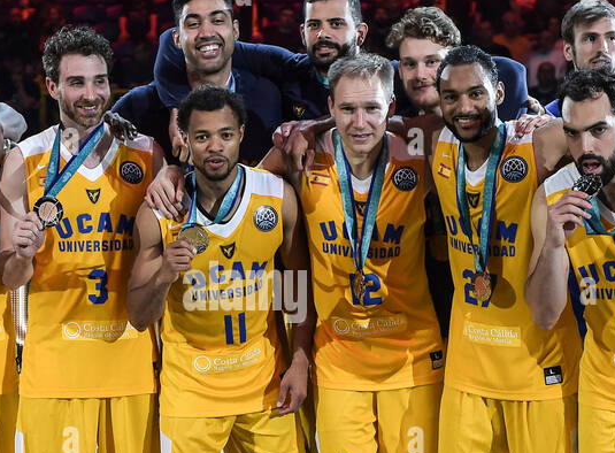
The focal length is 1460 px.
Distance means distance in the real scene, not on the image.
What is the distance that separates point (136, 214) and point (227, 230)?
342mm

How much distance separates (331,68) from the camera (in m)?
5.03

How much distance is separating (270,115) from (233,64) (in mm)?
253

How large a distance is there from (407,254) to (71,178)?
3.83 feet

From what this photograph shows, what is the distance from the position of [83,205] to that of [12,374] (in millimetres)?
646

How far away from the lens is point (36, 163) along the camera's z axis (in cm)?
495

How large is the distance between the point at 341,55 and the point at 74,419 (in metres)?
1.70

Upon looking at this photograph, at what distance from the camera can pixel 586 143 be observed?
451 centimetres

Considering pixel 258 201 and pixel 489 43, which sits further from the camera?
pixel 489 43

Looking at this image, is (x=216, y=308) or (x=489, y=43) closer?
(x=216, y=308)

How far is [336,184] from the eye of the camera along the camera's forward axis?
4.97m

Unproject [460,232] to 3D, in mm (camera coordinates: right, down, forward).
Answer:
(503, 23, 4861)

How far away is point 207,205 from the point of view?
16.1 ft

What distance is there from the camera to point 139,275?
4.77 m

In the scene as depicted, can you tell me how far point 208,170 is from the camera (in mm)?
4811

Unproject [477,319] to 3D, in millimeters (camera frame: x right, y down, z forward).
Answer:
(560, 306, 4832)

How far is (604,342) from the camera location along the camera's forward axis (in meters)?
4.65

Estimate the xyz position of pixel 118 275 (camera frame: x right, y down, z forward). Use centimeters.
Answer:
(-64, 17, 496)

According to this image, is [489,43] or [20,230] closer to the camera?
[20,230]

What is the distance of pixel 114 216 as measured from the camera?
16.3 feet

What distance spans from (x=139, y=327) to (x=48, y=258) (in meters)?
0.41
